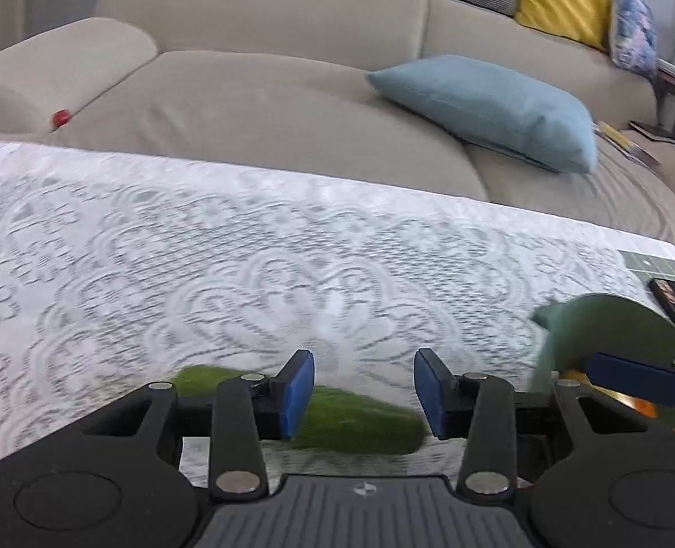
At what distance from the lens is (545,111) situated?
66.1 centimetres

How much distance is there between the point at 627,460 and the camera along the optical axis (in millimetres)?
56

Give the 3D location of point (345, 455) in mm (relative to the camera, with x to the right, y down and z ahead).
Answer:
(4, 116, 254)

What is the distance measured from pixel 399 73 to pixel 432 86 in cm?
6.8

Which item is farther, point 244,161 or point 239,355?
point 244,161

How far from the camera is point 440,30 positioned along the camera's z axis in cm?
107.0

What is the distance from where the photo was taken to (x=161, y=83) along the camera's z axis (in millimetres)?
709

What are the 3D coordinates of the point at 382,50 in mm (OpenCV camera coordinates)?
(119, -625, 1069)

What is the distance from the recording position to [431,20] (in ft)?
3.479

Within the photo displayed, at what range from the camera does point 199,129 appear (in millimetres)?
582

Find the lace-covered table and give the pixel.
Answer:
[191,265]

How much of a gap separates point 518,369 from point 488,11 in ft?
3.899

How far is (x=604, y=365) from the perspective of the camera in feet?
0.592

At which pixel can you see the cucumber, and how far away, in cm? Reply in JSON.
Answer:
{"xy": [356, 422], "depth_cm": 24.0}

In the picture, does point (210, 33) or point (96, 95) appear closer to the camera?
point (96, 95)

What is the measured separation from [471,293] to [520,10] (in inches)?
45.77

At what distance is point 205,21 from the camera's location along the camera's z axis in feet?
3.248

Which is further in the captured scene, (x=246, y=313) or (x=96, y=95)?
(x=96, y=95)

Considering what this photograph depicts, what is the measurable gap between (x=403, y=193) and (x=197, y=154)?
0.280 meters
